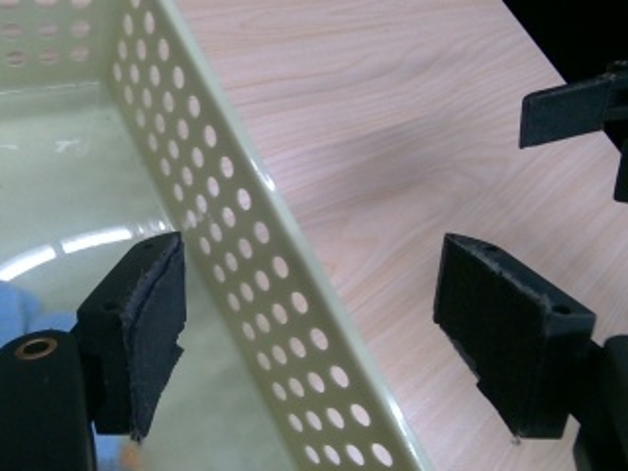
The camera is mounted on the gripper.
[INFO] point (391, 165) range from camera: 0.325 metres.
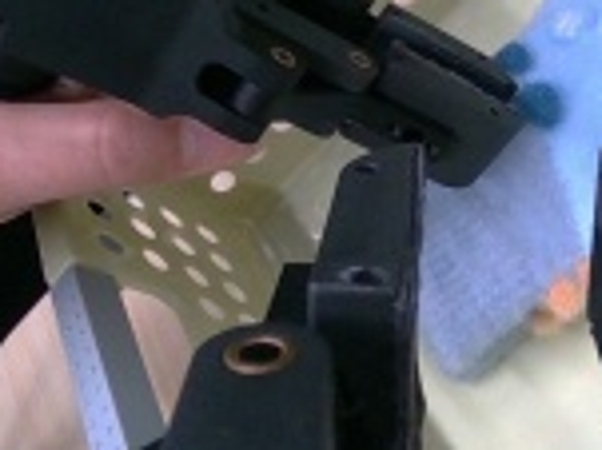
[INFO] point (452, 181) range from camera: 0.216 metres.
